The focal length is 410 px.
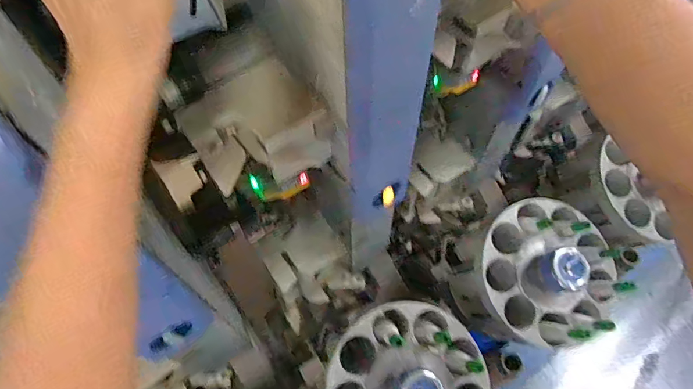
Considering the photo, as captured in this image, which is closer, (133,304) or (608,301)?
(133,304)

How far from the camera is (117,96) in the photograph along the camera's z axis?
19.8cm

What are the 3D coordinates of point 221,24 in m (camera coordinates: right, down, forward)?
(-0.118, -0.160, 0.390)

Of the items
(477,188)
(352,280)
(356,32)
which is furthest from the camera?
(477,188)

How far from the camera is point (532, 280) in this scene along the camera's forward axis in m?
0.675

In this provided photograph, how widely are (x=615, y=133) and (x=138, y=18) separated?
28.2cm

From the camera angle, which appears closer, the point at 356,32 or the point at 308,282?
the point at 356,32

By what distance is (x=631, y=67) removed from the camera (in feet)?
0.733

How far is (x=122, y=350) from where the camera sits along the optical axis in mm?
236

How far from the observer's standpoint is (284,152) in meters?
0.518

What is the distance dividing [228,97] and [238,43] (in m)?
0.063

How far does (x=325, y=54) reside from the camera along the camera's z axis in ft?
1.259

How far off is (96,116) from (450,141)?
2.231 ft

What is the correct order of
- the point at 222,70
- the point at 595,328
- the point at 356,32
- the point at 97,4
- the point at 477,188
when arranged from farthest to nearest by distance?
the point at 477,188, the point at 595,328, the point at 222,70, the point at 356,32, the point at 97,4

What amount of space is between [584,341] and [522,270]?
13.6cm

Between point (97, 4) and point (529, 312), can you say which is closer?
point (97, 4)

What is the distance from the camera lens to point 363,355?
0.610m

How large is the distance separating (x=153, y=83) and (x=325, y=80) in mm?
231

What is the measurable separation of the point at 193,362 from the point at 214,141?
485mm

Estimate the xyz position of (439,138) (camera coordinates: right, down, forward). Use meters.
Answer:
(0.176, -0.106, 0.781)

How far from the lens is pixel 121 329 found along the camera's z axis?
234 millimetres

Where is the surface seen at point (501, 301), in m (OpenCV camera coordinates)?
(0.254, 0.175, 0.679)

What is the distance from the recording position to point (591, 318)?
67.8 centimetres
